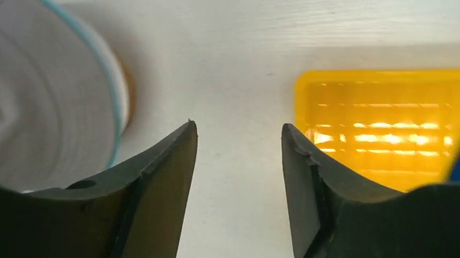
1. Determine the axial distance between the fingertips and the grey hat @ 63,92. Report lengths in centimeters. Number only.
9.9
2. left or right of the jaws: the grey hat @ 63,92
left
